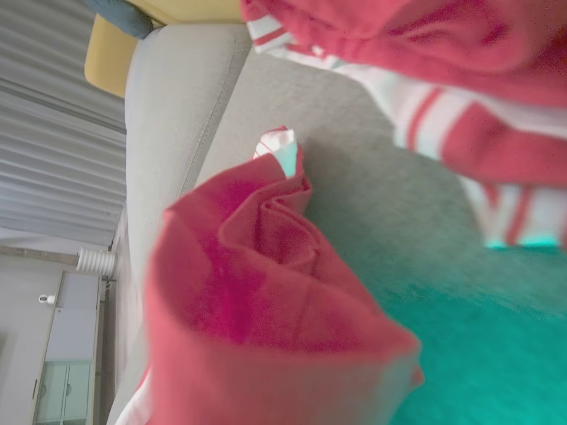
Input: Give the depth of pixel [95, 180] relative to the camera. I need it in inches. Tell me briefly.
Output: From the lens, pixel [95, 180] is about 131.4 in away.
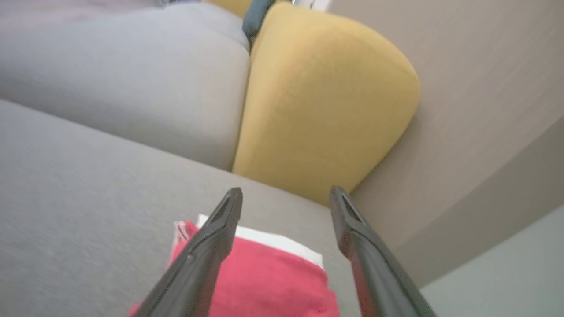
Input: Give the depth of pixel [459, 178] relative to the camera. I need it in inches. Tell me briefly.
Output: From the lens, pixel [459, 178] is about 14.6 in away.
